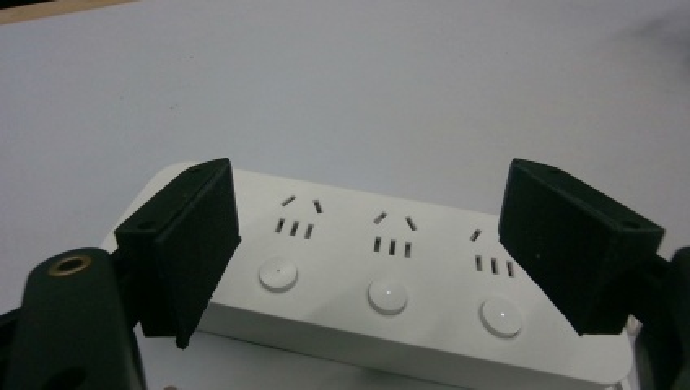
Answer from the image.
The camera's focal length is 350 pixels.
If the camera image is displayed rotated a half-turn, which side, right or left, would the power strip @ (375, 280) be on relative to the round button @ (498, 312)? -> Right
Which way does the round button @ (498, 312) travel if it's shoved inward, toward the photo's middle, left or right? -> Left
